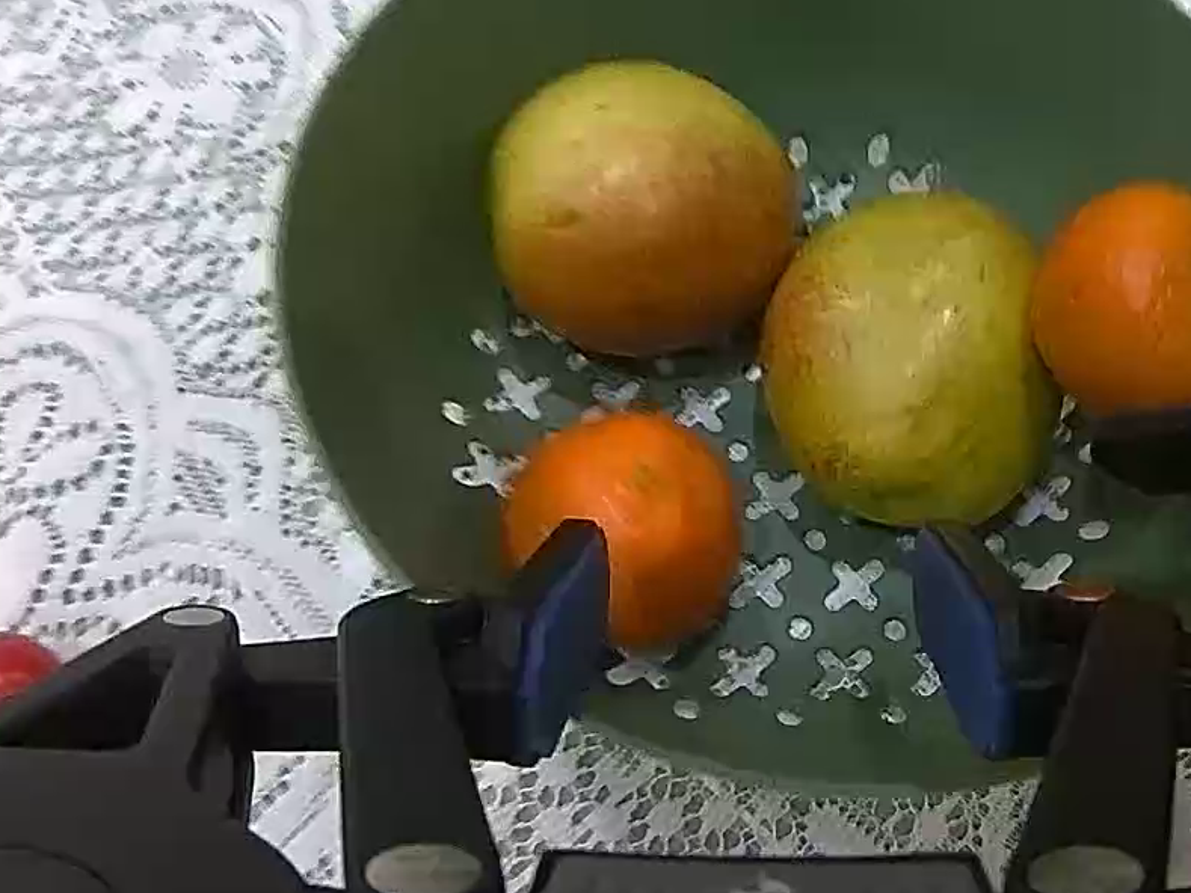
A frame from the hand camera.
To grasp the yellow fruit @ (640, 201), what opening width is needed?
The width of the yellow fruit @ (640, 201) is 2.5 inches.
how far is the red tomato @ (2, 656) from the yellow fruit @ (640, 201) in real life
Measured point to point, the yellow fruit @ (640, 201) and the red tomato @ (2, 656) are 6.3 inches apart.
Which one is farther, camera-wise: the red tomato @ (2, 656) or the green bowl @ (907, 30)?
Comparing the red tomato @ (2, 656) with the green bowl @ (907, 30), the object at greater depth is the green bowl.
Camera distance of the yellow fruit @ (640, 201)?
In camera coordinates, the yellow fruit @ (640, 201) has a depth of 8.5 inches.
